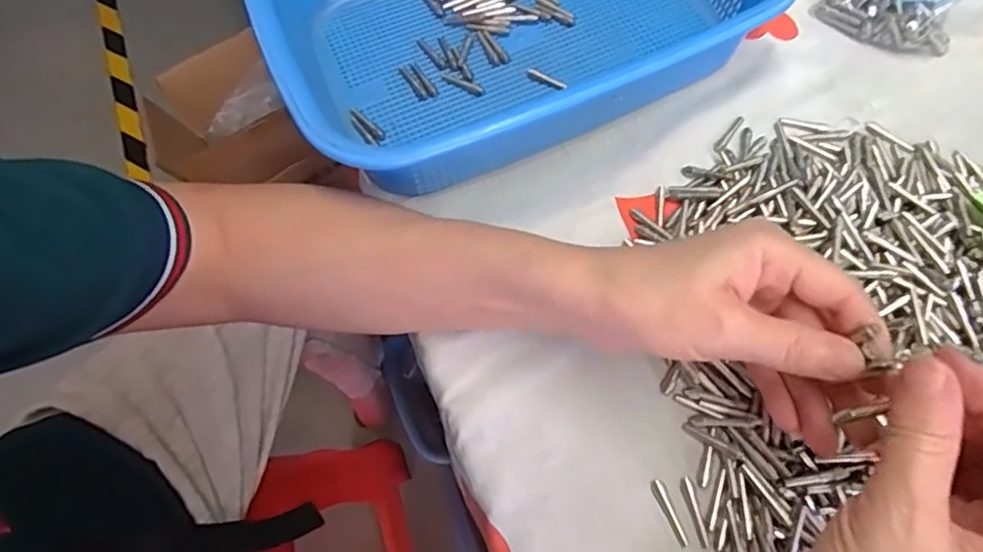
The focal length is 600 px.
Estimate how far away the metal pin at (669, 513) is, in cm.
27.2
